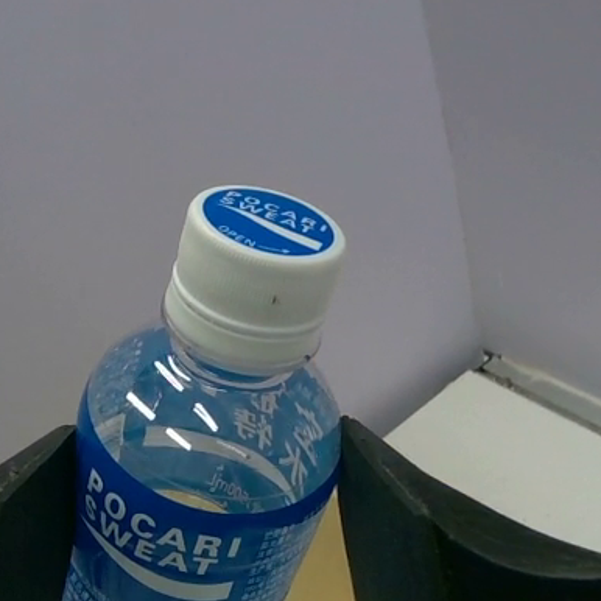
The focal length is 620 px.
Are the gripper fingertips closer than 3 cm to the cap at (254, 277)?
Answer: no
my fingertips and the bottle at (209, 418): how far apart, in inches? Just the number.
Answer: 1.3
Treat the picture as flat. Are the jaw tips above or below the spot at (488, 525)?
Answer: above
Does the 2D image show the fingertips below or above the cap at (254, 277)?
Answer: below
